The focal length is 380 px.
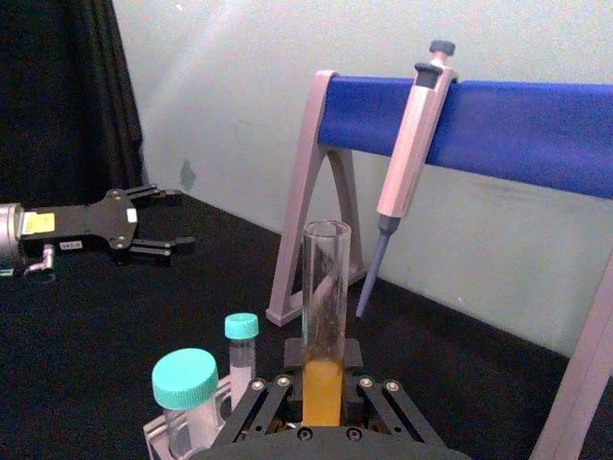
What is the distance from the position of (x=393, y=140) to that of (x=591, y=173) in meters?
0.15

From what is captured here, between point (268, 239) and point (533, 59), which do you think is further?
point (268, 239)

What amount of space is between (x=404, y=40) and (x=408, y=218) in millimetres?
209

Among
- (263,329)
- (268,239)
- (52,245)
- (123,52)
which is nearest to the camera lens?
(52,245)

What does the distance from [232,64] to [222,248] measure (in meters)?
0.31

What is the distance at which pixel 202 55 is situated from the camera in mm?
677

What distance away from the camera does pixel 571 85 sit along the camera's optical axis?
0.800 ft

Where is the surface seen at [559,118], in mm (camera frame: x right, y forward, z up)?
(168, 245, 73)

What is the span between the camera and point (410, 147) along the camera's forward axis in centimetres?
28.8

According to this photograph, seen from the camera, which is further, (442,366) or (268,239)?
(268,239)

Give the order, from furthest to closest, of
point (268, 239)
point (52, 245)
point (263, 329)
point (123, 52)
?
point (123, 52), point (268, 239), point (263, 329), point (52, 245)

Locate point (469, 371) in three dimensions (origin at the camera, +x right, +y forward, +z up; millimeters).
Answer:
(165, 373, -141)

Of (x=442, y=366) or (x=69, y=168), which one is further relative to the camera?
(x=69, y=168)

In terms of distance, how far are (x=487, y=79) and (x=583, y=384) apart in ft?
0.93

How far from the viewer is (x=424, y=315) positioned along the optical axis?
0.46 metres

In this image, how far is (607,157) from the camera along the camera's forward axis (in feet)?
0.75

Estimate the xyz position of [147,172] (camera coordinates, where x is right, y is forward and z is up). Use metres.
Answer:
(-0.409, 0.977, 0.149)

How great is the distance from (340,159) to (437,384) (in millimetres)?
252

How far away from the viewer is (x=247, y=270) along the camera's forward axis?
1.797 feet

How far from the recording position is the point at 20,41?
2.466 ft

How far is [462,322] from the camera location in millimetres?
443

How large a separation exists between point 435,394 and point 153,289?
14.19 inches

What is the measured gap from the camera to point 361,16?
44.7 cm
